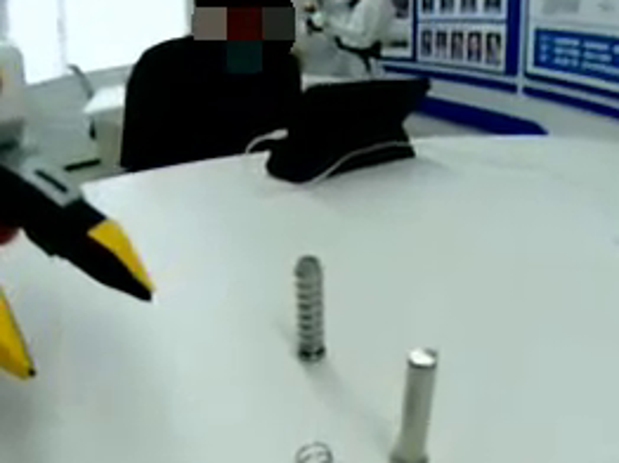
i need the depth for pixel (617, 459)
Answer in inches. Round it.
Estimated at 7in.
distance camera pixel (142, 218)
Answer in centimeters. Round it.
51cm or so.
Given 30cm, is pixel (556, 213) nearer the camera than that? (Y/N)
N.
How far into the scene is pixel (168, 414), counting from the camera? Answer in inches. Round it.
I'd say 9in.
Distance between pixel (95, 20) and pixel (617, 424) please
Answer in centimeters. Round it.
The distance is about 474cm.
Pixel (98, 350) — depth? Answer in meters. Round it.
Approximately 0.28m.
